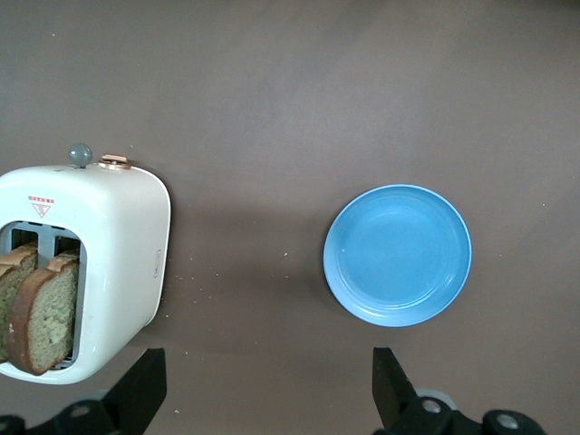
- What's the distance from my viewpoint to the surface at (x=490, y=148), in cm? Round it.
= 47
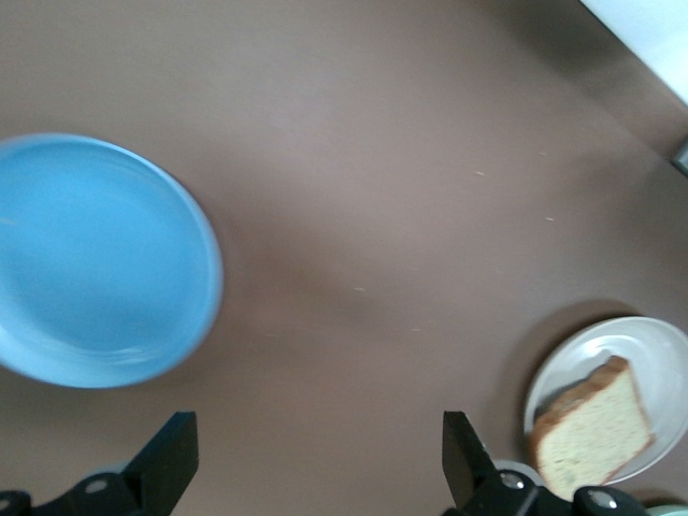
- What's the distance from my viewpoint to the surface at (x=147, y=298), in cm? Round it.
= 35
